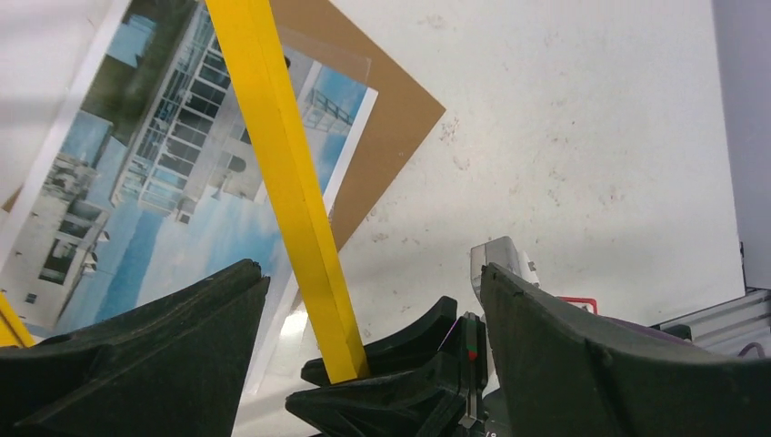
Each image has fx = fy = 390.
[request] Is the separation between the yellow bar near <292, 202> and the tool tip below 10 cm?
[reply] Yes.
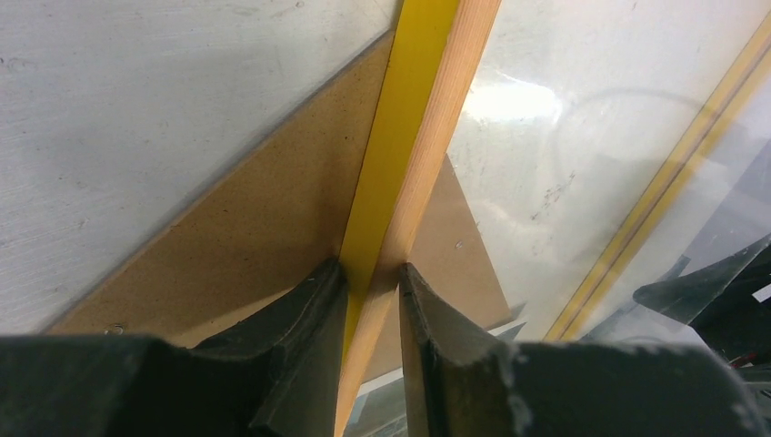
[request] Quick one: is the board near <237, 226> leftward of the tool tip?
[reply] Yes.
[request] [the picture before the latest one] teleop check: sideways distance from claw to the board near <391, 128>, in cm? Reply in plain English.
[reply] I need to move sideways to line up with the board near <391, 128>, and the move is 1.2 cm right.
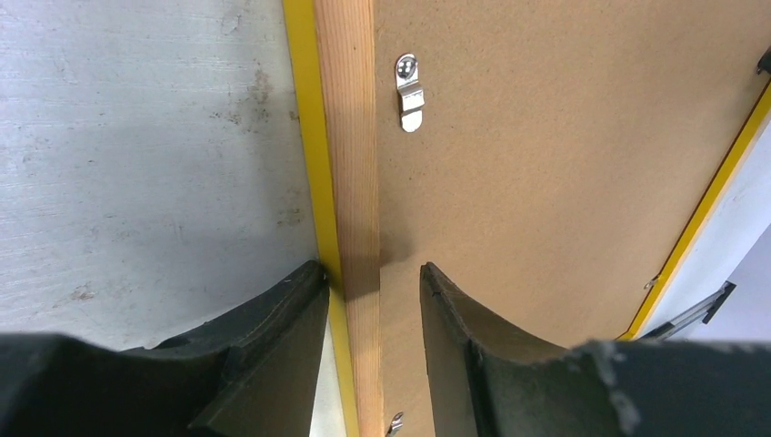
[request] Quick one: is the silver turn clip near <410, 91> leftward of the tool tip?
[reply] No.
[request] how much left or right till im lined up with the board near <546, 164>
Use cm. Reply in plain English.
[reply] The arm's lateral step to align the jaws with the board near <546, 164> is 8.1 cm right.
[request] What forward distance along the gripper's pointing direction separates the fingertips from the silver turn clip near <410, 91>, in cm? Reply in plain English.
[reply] Depth-wise, along the approach, the silver turn clip near <410, 91> lies in front of the fingers by 2.8 cm.
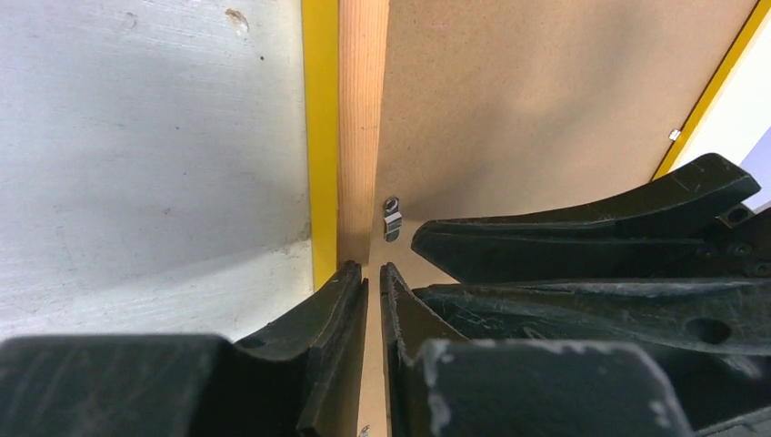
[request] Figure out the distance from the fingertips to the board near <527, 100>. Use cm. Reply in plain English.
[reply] Distance from the fingertips to the board near <527, 100>: 10.3 cm.
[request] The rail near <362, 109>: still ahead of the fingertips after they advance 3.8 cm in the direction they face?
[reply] No.
